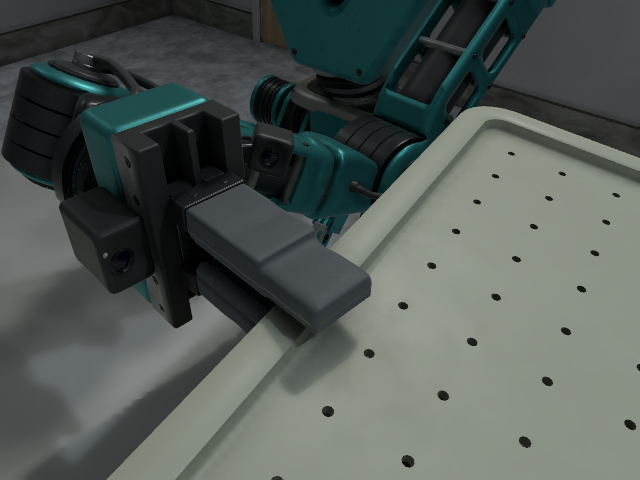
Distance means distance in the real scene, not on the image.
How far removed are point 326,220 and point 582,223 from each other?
1003mm

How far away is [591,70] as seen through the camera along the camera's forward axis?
2131mm

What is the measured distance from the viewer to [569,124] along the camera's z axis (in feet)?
7.443

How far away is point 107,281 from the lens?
233mm

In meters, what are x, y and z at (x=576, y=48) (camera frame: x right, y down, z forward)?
(0.966, -0.722, 2.125)

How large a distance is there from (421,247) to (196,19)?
3376 millimetres

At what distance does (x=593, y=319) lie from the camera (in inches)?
8.96

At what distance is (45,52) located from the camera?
2.837m

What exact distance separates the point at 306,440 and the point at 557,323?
0.114 m

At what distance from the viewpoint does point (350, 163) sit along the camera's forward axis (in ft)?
1.508

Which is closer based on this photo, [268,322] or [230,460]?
[230,460]

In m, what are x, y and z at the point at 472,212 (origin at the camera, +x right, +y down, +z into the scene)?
(0.073, -0.013, 0.271)

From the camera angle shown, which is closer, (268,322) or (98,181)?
(268,322)

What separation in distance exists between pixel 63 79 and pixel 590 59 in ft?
7.321

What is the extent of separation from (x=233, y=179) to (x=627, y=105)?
2.273 metres

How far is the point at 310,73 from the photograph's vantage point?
2762 millimetres

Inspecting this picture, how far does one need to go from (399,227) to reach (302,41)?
55.3 cm

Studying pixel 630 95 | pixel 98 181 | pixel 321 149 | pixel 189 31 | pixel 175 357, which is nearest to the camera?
pixel 98 181

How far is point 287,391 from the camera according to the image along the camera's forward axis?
0.186 m

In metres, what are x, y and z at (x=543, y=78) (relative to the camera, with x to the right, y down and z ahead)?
(0.893, -0.645, 2.253)

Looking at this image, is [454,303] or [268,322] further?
[454,303]

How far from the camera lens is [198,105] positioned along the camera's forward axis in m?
0.239

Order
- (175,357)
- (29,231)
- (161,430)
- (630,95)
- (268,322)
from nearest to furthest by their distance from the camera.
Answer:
(161,430), (268,322), (175,357), (29,231), (630,95)
